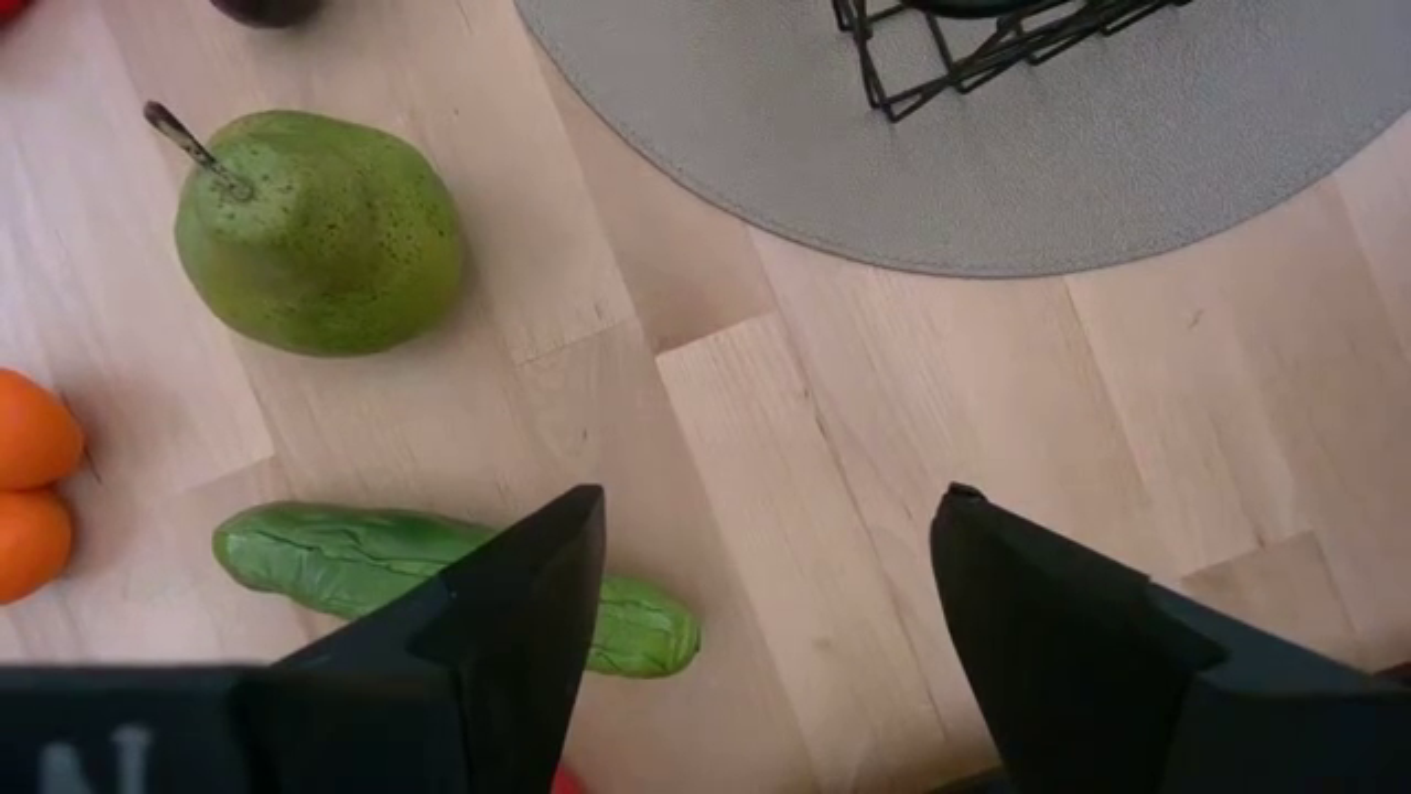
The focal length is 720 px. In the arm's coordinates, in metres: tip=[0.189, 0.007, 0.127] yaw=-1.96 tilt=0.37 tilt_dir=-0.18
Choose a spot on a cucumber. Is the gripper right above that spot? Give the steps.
Cucumber: at (371, 561)
Going straight down, the gripper lands at: (764, 454)
Error right in the image ≈ -0.118 m
Error up in the image ≈ -0.031 m
Image right, in the arm's axes = (cos(yaw), sin(yaw)) = (cos(-1.96), sin(-1.96)) = (-0.379, -0.925)
Image up, in the arm's axes = (-sin(yaw), cos(yaw)) = (0.925, -0.379)
Move = error right × image right + error up × image up = -0.118 × (-0.379, -0.925) + (-0.031) × (0.925, -0.379) = (0.016, 0.121) m
Goal = tip + move = (0.189, 0.007) + (0.016, 0.121) = (0.205, 0.128) m
Length of the move = √(0.016² + 0.121²) = 0.122 m
Lined up (within 0.02 m)? 0.122 ≥ 0.02, so no
